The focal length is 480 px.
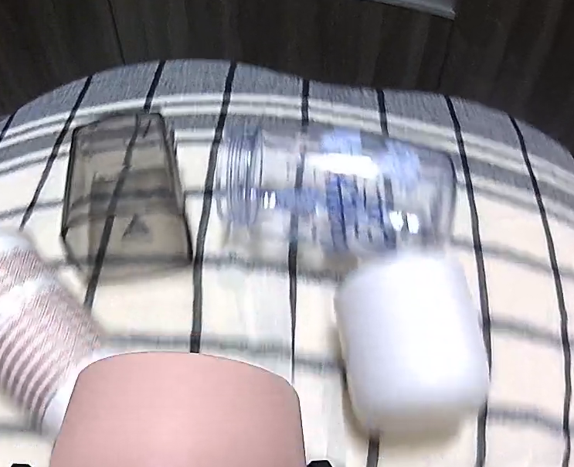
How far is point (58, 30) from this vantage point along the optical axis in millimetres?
816

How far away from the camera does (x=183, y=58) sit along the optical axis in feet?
2.830

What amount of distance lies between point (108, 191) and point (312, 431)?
0.159m

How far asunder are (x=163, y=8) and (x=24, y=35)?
310 mm

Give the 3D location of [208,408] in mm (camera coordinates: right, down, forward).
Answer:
(-15, 35, 91)

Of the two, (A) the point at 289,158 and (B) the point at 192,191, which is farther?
(B) the point at 192,191

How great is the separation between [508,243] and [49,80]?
0.957m

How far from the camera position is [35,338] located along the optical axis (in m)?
0.174

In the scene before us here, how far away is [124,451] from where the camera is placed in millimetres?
80

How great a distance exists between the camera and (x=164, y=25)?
0.807 meters

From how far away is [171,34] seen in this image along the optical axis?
2.700ft

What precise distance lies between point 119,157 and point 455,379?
0.203 meters

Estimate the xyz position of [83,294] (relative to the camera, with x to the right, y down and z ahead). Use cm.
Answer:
(-11.6, 3.3, 25.3)

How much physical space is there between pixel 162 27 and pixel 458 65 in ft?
1.728

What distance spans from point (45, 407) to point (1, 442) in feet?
0.197

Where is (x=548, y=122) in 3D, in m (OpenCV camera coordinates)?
(0.511, -0.238, 0.809)

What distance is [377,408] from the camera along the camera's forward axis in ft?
0.620

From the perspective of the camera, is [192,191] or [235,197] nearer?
[235,197]

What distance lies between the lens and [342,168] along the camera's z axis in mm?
233

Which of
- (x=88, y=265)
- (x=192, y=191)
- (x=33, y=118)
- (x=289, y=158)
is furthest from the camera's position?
(x=33, y=118)

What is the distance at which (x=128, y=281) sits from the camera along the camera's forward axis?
26.0cm

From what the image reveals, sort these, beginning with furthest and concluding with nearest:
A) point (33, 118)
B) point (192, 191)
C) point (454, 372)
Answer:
point (33, 118) → point (192, 191) → point (454, 372)

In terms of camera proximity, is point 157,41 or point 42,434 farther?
point 157,41
